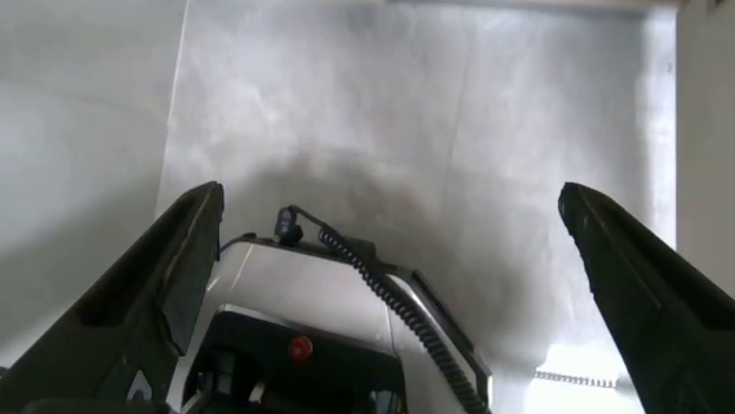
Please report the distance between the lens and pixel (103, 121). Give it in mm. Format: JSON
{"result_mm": 734}

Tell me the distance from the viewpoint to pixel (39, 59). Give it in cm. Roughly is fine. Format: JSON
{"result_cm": 61}

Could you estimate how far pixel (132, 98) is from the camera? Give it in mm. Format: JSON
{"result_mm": 777}

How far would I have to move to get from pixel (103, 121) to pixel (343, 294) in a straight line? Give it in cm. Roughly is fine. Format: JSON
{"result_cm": 51}

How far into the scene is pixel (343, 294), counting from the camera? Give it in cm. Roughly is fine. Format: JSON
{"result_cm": 54}

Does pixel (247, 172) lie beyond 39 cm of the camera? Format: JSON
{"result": true}

